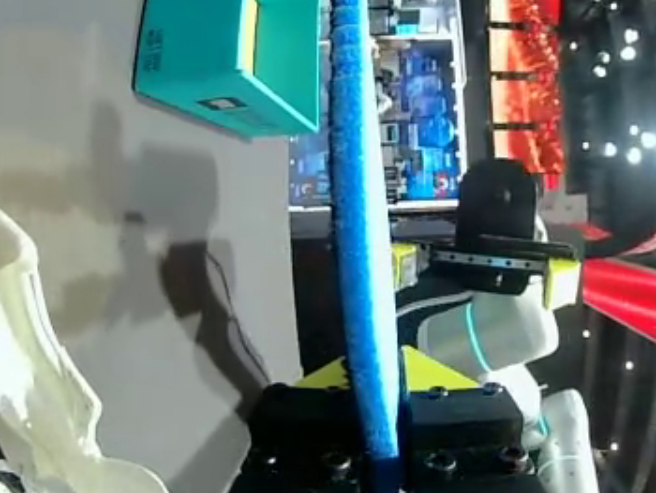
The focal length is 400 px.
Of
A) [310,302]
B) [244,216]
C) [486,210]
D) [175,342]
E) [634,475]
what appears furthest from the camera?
[634,475]

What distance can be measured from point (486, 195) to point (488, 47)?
6.680 meters

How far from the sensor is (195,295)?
0.558m

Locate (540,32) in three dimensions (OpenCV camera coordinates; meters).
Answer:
(3.502, -3.616, 5.293)

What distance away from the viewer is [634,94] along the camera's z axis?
4224 mm

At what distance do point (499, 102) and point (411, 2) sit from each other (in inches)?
89.15

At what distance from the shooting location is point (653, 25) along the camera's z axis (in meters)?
3.529

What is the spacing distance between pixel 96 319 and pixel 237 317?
0.355 m

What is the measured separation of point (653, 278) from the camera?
11.938 ft

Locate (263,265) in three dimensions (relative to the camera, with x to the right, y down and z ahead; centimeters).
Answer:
(-13.7, 4.0, 83.1)

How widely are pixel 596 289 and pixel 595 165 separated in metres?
2.322

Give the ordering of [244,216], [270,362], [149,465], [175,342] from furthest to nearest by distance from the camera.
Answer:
[270,362] → [244,216] → [175,342] → [149,465]

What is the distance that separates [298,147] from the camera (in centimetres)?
486.0

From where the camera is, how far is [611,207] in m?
5.001

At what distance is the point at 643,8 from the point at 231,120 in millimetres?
6453

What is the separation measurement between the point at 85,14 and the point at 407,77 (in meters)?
6.392

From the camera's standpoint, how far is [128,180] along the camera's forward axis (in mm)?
410

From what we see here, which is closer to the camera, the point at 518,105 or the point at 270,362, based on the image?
the point at 270,362

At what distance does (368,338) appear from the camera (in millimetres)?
75

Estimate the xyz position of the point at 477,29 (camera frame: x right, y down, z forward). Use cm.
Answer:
(237.5, -361.4, 553.5)

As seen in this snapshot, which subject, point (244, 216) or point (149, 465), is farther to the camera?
point (244, 216)

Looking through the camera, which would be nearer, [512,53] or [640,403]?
[640,403]

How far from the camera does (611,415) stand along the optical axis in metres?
4.909
